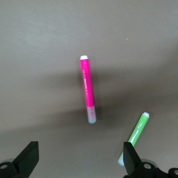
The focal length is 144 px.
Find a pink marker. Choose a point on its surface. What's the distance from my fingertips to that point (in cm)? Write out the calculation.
Where the fingertips would meet: pixel (81, 144), depth ≈ 16.4 cm
Pink marker: pixel (87, 88), depth ≈ 27.4 cm
Forward = object depth - fingertip depth = 27.4 - 16.4 = 11.0 cm
Right of the fingertips ≈ 0.5 cm
Down from the fingertips ≈ -6.6 cm
Total distance = √(forward² + right² + down²) = √(11.0² + 0.5² + (-6.6)²) = 12.8 cm
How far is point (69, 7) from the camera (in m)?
0.238
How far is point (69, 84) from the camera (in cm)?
27.5
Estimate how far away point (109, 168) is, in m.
0.339
